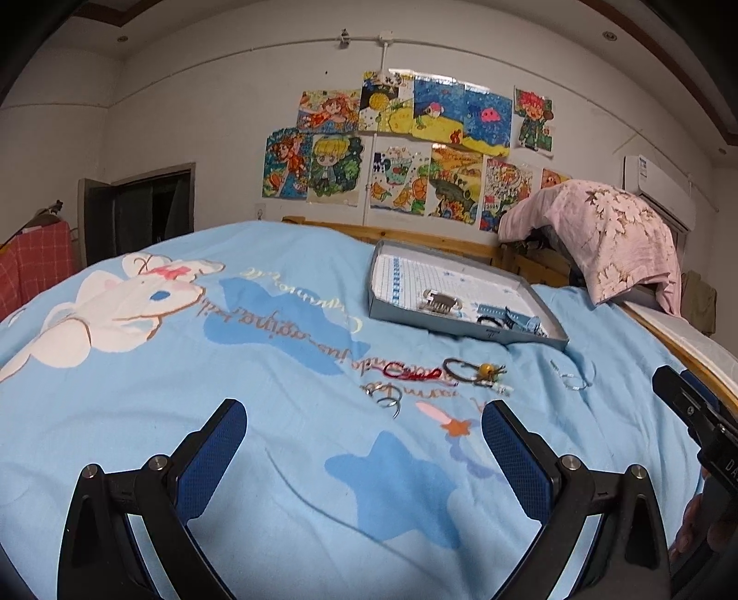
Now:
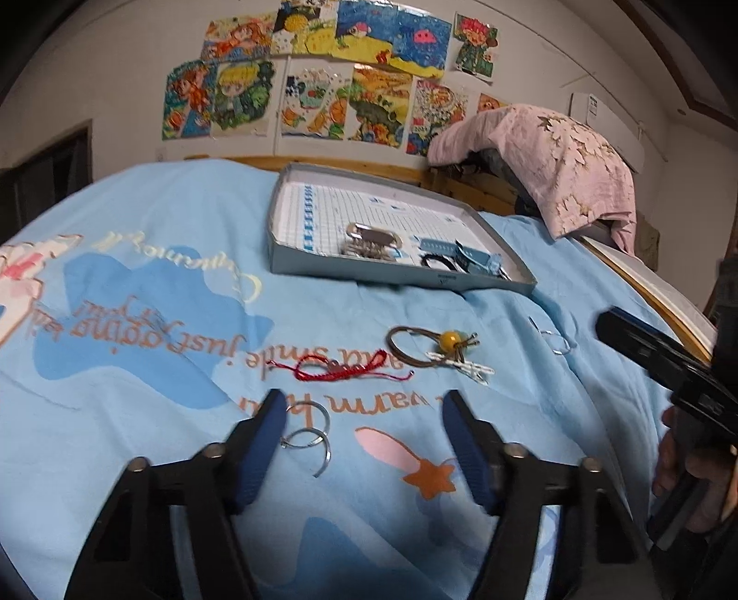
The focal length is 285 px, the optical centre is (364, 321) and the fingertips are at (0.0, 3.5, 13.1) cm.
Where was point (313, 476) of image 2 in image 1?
[388, 416]
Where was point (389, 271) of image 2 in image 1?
[451, 324]
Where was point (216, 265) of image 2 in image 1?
[331, 306]
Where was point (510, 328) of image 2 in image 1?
[536, 368]
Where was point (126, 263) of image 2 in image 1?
[269, 291]
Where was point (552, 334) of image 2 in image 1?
[573, 376]
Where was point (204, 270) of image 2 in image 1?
[323, 307]
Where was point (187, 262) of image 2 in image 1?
[310, 300]
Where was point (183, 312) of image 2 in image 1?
[310, 329]
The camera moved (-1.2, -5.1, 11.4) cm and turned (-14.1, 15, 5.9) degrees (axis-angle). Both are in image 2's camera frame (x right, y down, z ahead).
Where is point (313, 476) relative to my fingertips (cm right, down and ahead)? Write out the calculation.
Match in image 1: (388, 416)
Lens distortion: too large to triangulate
Estimated depth ≈ 11.7 cm
Right of the camera ≈ -2.4 cm
Down from the camera ≈ 7.2 cm
Offset = (right, down, depth) − fingertips = (-2.4, 7.2, 11.7) − (0.0, 3.5, 13.1) = (-2.4, 3.7, -1.4) cm
Would the fingertips close on that exact spot? no
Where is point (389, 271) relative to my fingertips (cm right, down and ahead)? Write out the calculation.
Match in image 1: (451, 324)
Lens distortion: small
With the camera's turn undone = (451, 324) rotated by (14.1, -15, -5.9) degrees = (371, 249)
Disparity in y = 249 − 271 = -22 px
Pixels from centre = 249 − 321 = -72 px
Depth = (focal length × move down − pixels from centre × move ahead) ÷ disparity = (285 × (-5.1) − (-72) × 11.4) ÷ (-22) = (-1453.5 − (-820.8)) ÷ (-22) = -632.7 ÷ (-22) = 28.8 cm
Right of the camera ≈ 2.5 cm
Down from the camera ≈ -5.2 cm
Offset = (right, down, depth) − fingertips = (2.5, -5.2, 28.8) − (0.0, 3.5, 13.1) = (2.5, -8.7, 15.7) cm
Would the fingertips close on that exact spot? no
